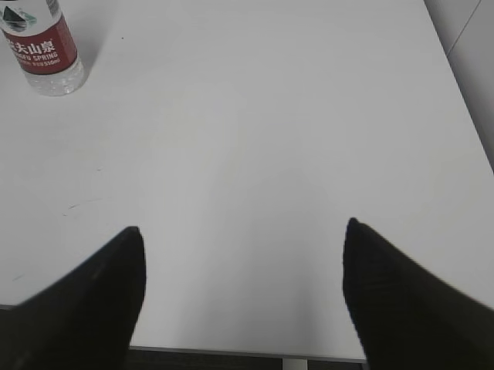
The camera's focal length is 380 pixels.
The white label is on the left or the right of the end effector?
left
In the approach direction, what's the distance between the fingertips and the white label? Give it in cm. Number only.
26.7
quick one: wrist camera frame, up or down for the fingers to point at the white label
up
